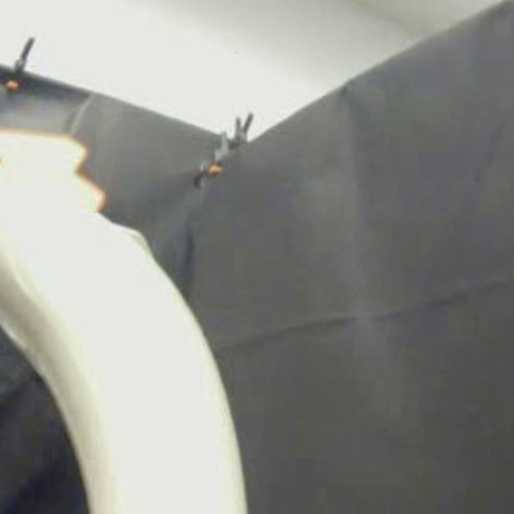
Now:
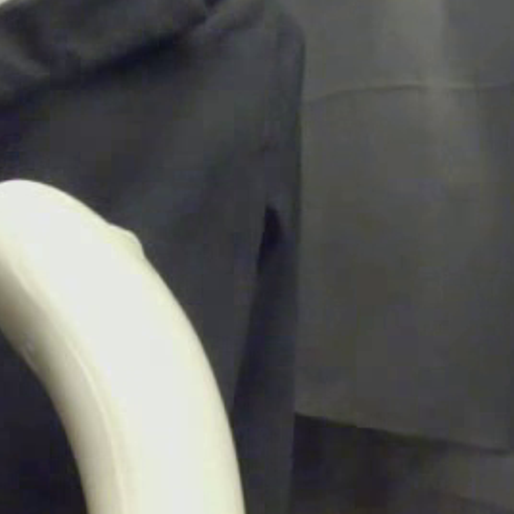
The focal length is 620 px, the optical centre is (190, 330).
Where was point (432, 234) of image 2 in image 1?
[373, 475]
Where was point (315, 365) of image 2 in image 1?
out of view
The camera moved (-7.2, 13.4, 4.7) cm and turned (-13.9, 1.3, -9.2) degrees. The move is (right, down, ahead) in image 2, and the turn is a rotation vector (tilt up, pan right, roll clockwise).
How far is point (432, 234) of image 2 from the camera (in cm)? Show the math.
Same point in image 1: (373, 475)
Lens distortion: too large to triangulate
Depth by eye ~ 48.9 cm
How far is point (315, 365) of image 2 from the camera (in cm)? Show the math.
Same point in image 1: out of view, so can't triangulate
Depth by eye ~ 55.3 cm
